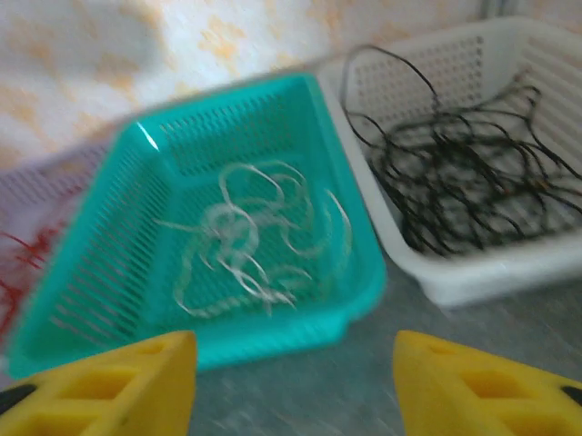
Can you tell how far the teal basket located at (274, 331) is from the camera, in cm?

around 20.6 centimetres

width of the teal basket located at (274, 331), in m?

around 0.261 metres

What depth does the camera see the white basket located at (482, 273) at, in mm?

around 204 millimetres

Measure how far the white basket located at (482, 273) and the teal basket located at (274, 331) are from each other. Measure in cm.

around 12.5 centimetres

